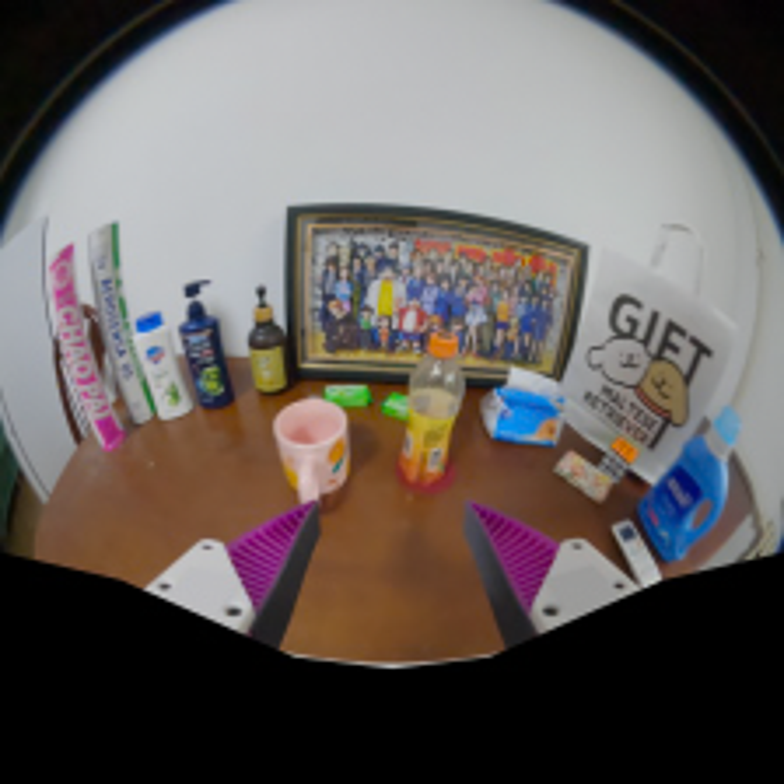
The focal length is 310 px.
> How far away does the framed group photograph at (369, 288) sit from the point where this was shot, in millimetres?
Approx. 561 mm.
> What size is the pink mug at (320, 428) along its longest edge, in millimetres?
Approx. 128 mm.
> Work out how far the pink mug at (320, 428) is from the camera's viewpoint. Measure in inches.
Approx. 17.0 in.
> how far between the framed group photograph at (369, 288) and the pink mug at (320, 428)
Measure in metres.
Approx. 0.287 m.
